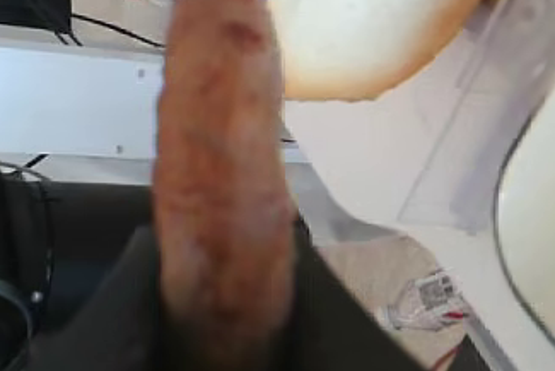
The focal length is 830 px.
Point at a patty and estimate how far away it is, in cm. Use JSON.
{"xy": [221, 176], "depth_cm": 9.0}
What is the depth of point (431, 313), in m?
1.087
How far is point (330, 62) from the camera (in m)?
0.260
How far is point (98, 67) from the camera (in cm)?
94.7
